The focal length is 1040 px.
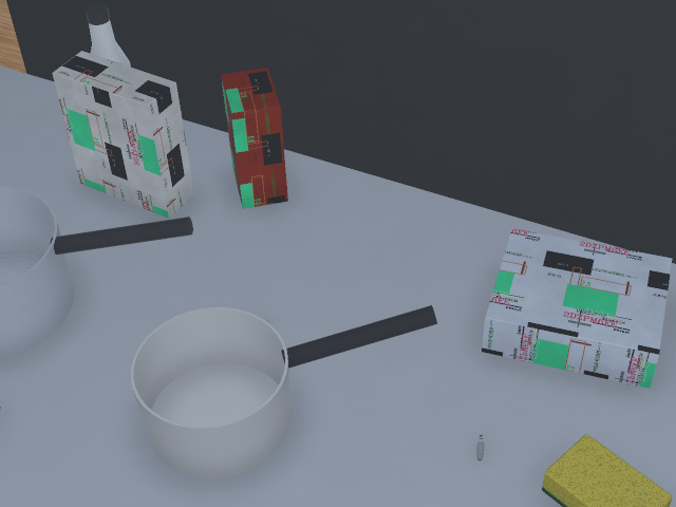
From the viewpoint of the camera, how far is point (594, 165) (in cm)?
151.0

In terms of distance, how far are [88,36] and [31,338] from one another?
74.2 cm

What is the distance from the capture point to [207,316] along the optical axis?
119.4 centimetres

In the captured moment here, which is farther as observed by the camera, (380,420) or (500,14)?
(500,14)

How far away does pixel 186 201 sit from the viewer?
4.818ft

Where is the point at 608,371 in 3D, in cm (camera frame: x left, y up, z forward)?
(-31.3, -13.6, 120.8)

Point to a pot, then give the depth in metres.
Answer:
(230, 383), 1.225 metres

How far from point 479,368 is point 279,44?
0.665 m

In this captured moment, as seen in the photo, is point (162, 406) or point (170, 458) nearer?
point (170, 458)

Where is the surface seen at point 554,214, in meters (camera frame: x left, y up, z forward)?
(-0.332, 0.059, 1.605)

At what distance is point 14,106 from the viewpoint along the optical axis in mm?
1650

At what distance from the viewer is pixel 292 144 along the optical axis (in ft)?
5.802

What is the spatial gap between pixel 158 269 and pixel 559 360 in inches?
20.76

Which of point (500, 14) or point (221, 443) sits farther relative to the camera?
point (500, 14)

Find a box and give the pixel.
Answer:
[256, 137]

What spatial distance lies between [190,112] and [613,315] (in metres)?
0.909

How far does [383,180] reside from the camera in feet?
4.895

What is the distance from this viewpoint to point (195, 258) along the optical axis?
54.60 inches

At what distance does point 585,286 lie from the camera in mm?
1243
